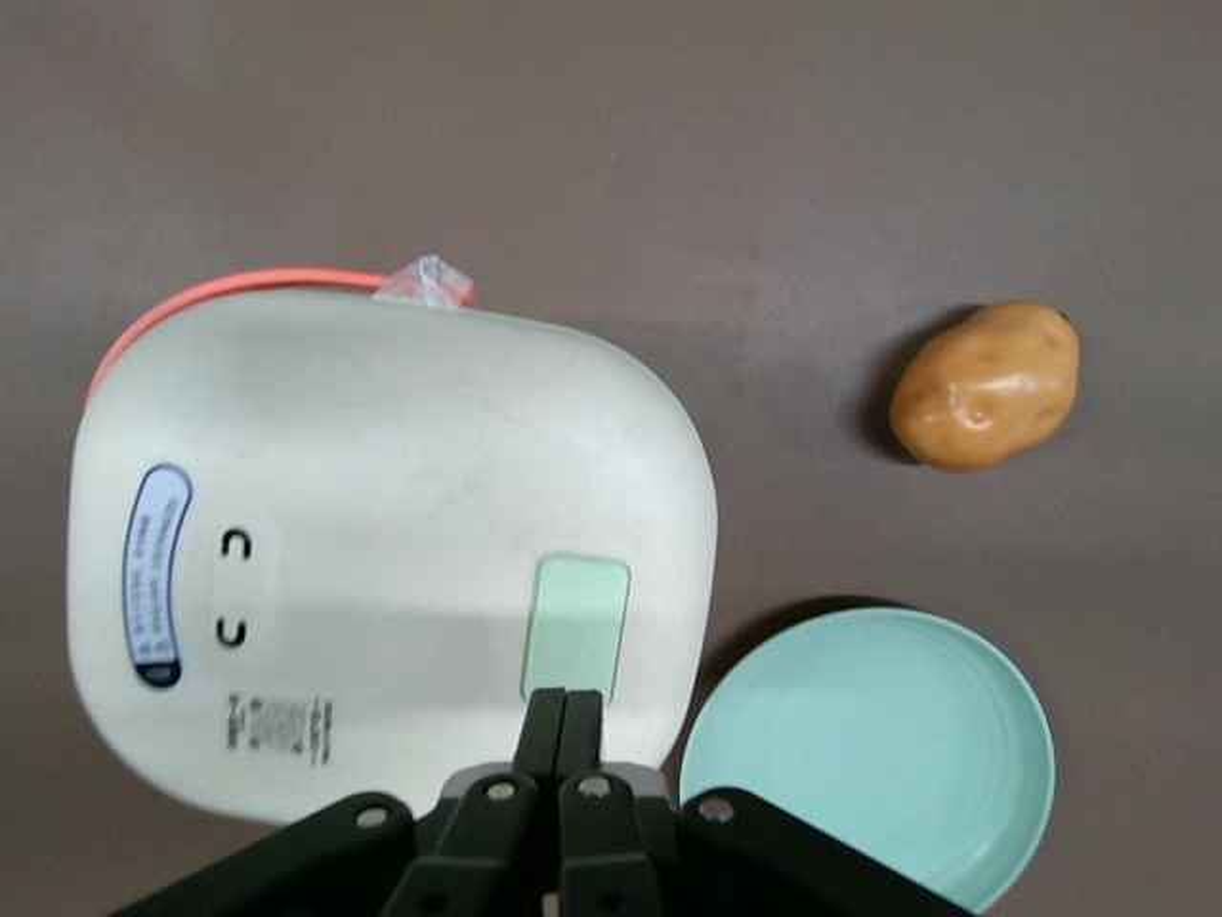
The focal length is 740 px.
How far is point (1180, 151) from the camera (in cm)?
36.4
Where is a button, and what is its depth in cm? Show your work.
Position in the image: (579, 627)
Endpoints: (527, 625), (622, 636)
Span in pixels = sqrt((622 - 527)^2 + (636 - 625)^2) = 96 px
True span: about 2.6 cm
Distance from the camera = focal length * true span / span in pixels = 740 * 2.6 / 96 = 20.0 cm
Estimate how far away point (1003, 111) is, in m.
0.361
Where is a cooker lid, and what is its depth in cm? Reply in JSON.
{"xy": [384, 516], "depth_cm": 19.6}
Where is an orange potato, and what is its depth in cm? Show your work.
Position in the image: (984, 388)
Endpoints: (900, 442), (1075, 337)
Span in pixels = sqrt((1075 - 900)^2 + (442 - 337)^2) = 204 px
True span: about 8.8 cm
Distance from the camera = focal length * true span / span in pixels = 740 * 8.8 / 204 = 31.9 cm
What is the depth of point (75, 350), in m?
0.374
